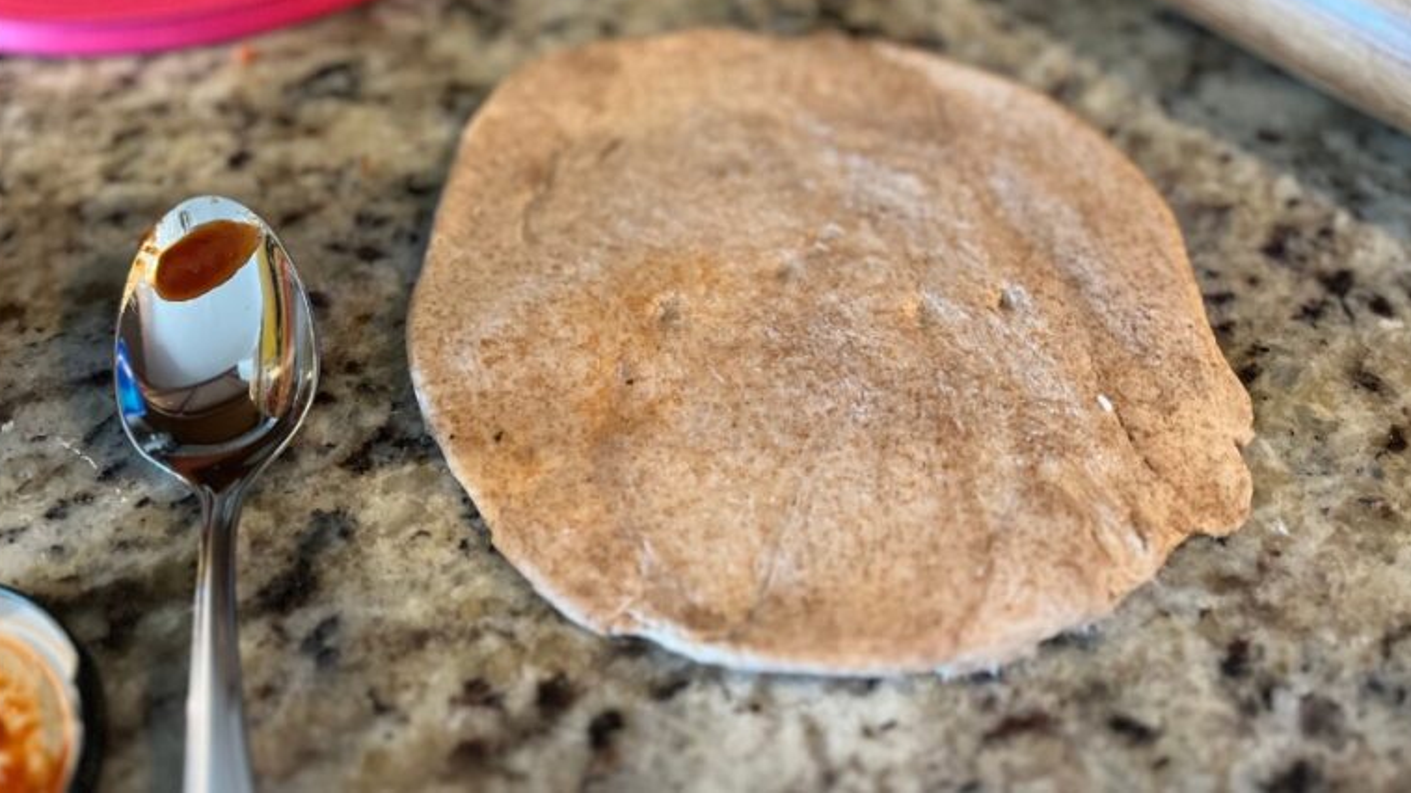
> Looking at the metal spoon at pixel column 215, row 419, how wide is it? Answer in a sentence.
In reality, the metal spoon at pixel column 215, row 419 is 1.4 inches wide.
> Looking at the picture, what's the actual width of the whole wheat dough round at pixel column 819, row 352? Answer in a sentence.
The real-world width of the whole wheat dough round at pixel column 819, row 352 is close to 6.5 inches.
